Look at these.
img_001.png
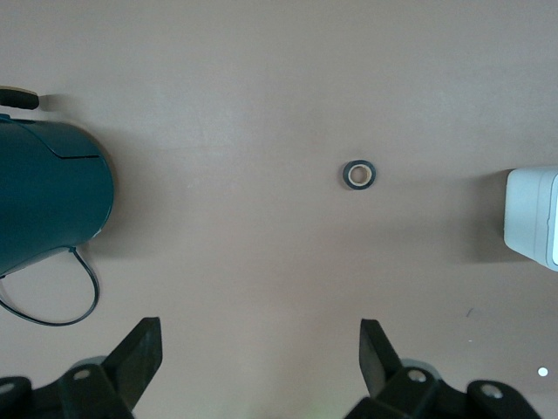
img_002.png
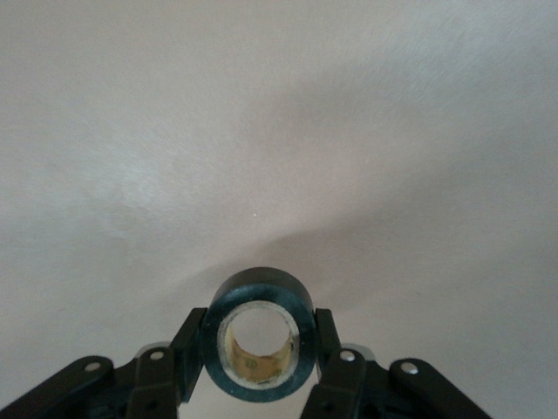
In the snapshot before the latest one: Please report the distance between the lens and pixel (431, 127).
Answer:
57.2 cm.
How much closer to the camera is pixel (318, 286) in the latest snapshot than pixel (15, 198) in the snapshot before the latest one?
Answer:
20.7 cm.
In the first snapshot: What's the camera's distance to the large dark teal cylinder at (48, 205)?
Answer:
45.9 cm.
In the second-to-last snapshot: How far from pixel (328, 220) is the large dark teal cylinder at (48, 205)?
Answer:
43.3 cm.
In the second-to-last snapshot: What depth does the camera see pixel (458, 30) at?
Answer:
54.1 cm.
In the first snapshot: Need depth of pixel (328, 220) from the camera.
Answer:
61.2 cm.
